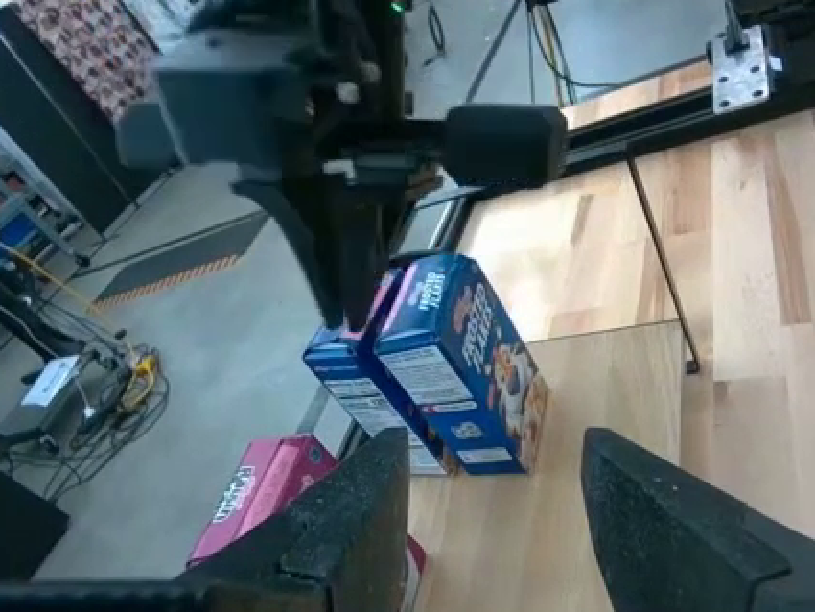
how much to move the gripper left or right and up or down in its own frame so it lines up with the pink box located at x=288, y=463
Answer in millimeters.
Left: 83 mm, down: 97 mm.
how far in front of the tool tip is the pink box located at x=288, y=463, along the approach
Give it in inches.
About 6.3 in.
